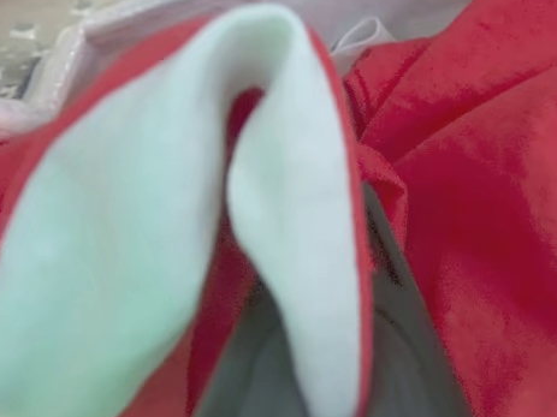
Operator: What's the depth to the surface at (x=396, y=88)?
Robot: 13.8 cm
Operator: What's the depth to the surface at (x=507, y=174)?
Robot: 11.1 cm
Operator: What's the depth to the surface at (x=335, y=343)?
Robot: 6.9 cm
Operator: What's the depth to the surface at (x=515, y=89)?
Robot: 11.5 cm
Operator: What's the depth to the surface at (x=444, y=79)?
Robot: 13.1 cm
